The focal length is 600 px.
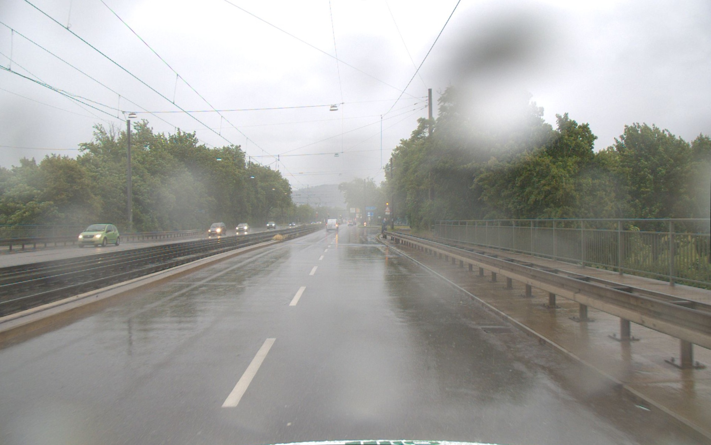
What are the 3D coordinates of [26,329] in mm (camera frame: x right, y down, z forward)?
(-4592, 1447, 8200)

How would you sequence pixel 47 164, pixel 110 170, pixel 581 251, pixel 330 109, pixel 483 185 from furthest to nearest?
pixel 110 170 > pixel 47 164 > pixel 330 109 > pixel 483 185 > pixel 581 251

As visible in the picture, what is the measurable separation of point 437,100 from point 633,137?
1259 inches

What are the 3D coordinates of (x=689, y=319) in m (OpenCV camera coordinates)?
(3.09, 0.90, 5.64)

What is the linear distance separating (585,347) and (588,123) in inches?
1407

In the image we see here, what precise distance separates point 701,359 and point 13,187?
6396cm

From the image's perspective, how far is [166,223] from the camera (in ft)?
249

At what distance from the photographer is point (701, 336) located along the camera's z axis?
5348 millimetres

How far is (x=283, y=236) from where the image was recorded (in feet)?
148

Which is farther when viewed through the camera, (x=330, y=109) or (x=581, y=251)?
(x=330, y=109)

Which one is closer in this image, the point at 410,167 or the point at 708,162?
the point at 410,167

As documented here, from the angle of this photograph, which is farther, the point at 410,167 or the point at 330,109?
the point at 410,167

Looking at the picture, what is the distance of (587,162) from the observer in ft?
124

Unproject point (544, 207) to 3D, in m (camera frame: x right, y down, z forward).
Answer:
(10.59, -0.61, 34.67)

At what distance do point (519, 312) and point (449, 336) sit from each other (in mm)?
2086

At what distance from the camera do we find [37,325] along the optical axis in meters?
8.61

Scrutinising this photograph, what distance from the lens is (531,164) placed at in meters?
35.8

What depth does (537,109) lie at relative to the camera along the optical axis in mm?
43167

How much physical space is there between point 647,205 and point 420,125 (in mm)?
29598

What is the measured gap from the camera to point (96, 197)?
59613 millimetres

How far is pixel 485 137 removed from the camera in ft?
131

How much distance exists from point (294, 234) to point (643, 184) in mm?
36221

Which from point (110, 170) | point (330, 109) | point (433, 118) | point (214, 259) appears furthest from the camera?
point (110, 170)
